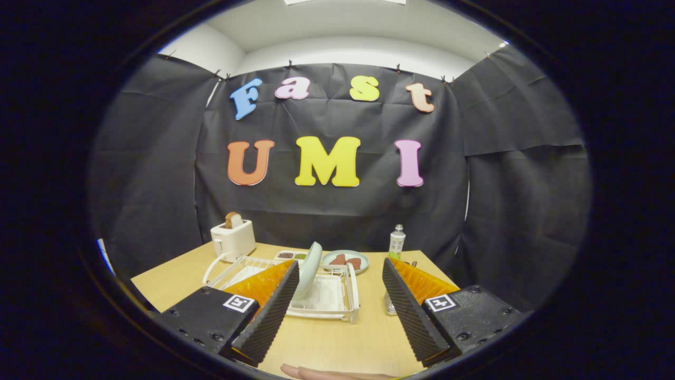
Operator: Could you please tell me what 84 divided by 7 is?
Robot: It is 12.
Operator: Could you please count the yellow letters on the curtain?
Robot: There are two yellow letters on the curtain.
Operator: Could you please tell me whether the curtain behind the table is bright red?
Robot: No, the curtain behind the table is black.
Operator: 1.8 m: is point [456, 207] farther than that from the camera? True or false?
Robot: false
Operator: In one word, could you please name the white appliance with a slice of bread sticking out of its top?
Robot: Toaster
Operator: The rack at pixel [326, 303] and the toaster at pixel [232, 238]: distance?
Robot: approximately 0.431 m
